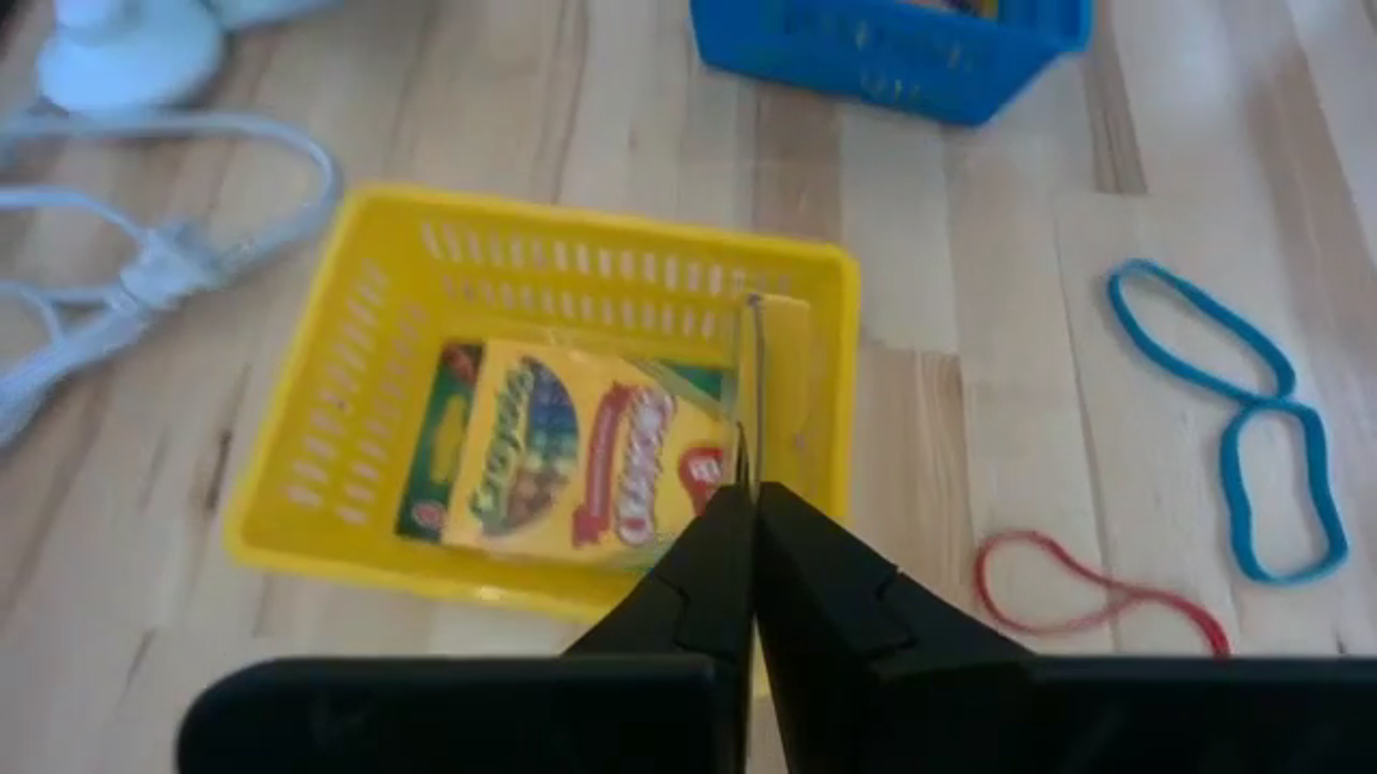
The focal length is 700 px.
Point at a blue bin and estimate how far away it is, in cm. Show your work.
Position in the image: (934, 63)
Opposite edges: (706, 62), (1051, 62)
Size in pixels = 1051 - 706 = 345 px
Physical size: about 13.5 cm
Depth = focal length * physical size / size in pixels = 700 * 13.5 / 345 = 27.4 cm
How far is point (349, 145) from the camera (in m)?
0.280
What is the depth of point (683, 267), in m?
0.214
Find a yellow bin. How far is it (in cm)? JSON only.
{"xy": [485, 265], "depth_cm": 22.4}
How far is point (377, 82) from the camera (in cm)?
29.3
